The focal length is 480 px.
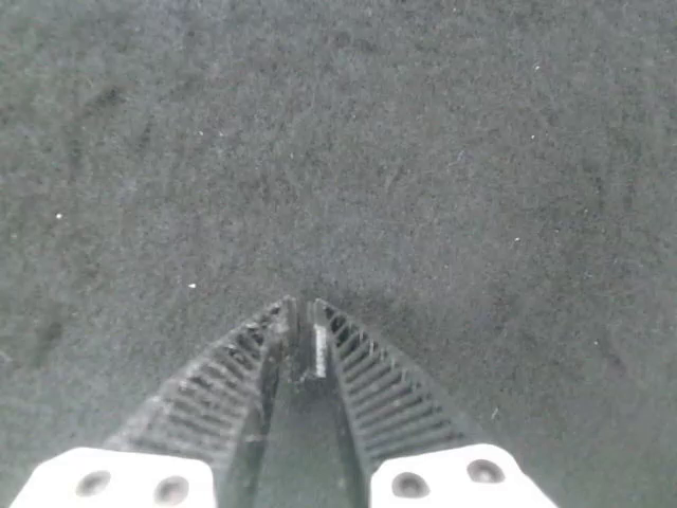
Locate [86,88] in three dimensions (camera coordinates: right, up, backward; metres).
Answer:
(-0.067, 0.044, -0.131)

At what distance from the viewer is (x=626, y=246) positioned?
0.488 ft

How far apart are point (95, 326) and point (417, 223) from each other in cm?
9.4

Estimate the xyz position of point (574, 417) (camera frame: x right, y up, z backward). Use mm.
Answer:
(73, -50, -144)

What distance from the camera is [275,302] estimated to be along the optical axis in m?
0.134

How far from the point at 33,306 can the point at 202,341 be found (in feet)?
0.147

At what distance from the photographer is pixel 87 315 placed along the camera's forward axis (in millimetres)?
129

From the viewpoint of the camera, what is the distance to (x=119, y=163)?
132mm

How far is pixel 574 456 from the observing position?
14.4 centimetres

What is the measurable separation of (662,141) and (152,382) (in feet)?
0.556

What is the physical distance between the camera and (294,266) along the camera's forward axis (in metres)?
0.136

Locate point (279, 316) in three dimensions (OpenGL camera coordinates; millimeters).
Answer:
(-13, -17, -120)

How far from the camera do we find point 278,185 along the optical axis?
13.7 centimetres

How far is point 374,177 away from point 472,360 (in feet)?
0.200

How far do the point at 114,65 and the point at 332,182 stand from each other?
68mm

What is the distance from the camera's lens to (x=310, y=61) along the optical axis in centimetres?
13.9

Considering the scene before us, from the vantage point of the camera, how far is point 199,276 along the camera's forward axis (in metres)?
0.133

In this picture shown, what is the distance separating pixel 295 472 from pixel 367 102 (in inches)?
4.22
